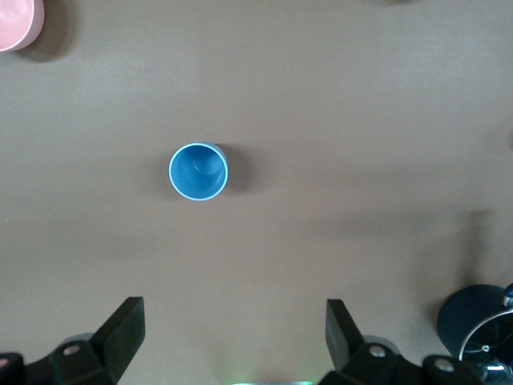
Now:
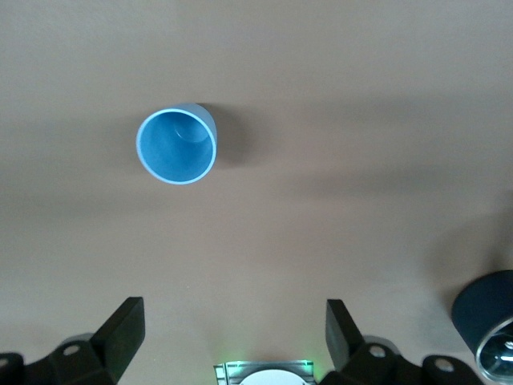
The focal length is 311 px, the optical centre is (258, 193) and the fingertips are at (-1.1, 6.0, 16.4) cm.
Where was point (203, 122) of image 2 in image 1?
[218, 152]
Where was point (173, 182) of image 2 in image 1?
[193, 199]
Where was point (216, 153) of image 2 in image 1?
[227, 177]
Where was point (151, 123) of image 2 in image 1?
[179, 154]
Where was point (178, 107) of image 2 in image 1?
[200, 142]
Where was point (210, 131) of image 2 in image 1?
[224, 159]
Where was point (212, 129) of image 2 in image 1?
[225, 158]
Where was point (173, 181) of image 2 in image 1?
[193, 198]
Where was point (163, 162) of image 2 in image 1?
[185, 184]
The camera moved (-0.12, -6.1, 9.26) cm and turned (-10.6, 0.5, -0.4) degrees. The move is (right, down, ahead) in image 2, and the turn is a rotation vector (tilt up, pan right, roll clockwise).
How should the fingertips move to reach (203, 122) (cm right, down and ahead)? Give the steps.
In image 1: (218, 152)
Lens distortion: small
Corrected for the turn = (218, 152) rotated by (10.6, -0.5, 0.4) degrees = (214, 91)
Parallax in y = 91 - 122 = -31 px
Pixels from centre = 91 - 193 = -102 px
Depth = (focal length * move down - pixels from centre * move ahead) / parallax = (311 * (-6.1) - (-102) * 9.26) / (-31) = (-1897.1 - (-944.52)) / (-31) = -952.58 / (-31) = 30.7 cm
Right of the camera = (x - centre x) * depth / focal length = (203 - 258) * 30.7 / 311 = -5.4 cm
Down from the camera = (y - centre y) * depth / focal length = (122 - 193) * 30.7 / 311 = -7.0 cm
From the fingertips = (right, down, depth) - fingertips = (-5.4, -7.0, 30.7) - (-1.1, 6.0, 16.4) = (-4.3, -13.0, 14.3) cm
Between the fingers? no
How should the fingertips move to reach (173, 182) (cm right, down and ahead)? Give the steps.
In image 1: (193, 199)
Lens distortion: small
Corrected for the turn = (193, 199) rotated by (10.6, -0.5, 0.4) degrees = (189, 140)
Parallax in y = 140 - 182 = -42 px
Pixels from centre = 140 - 193 = -53 px
Depth = (focal length * move down - pixels from centre * move ahead) / parallax = (311 * (-6.1) - (-53) * 9.26) / (-42) = (-1897.1 - (-490.78)) / (-42) = -1406.32 / (-42) = 33.5 cm
Right of the camera = (x - centre x) * depth / focal length = (173 - 258) * 33.5 / 311 = -9.2 cm
Down from the camera = (y - centre y) * depth / focal length = (182 - 193) * 33.5 / 311 = -1.2 cm
From the fingertips = (right, down, depth) - fingertips = (-9.2, -1.2, 33.5) - (-1.1, 6.0, 16.4) = (-8.1, -7.2, 17.1) cm
Between the fingers? no
